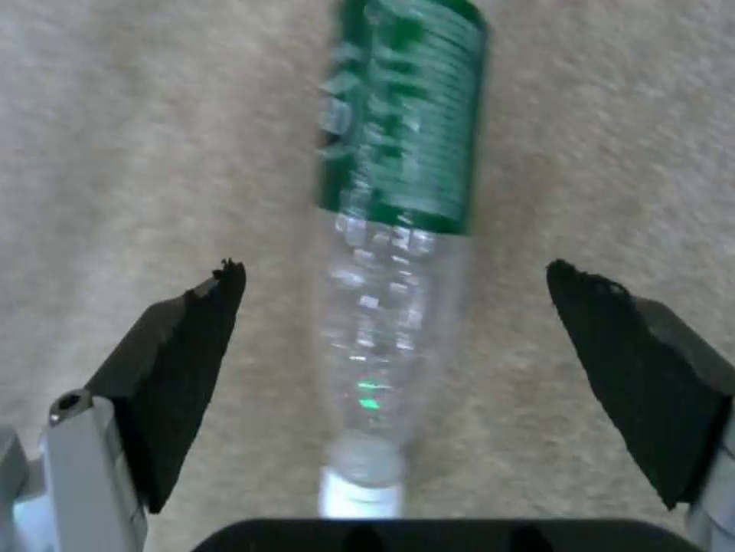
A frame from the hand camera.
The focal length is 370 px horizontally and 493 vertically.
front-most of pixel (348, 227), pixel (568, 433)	pixel (348, 227)
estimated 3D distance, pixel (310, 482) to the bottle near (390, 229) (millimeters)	109
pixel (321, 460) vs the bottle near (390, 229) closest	bottle near (390, 229)
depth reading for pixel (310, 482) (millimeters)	181
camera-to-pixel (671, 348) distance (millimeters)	78
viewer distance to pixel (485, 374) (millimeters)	170
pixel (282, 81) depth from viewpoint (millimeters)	184
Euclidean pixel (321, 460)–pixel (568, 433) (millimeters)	113
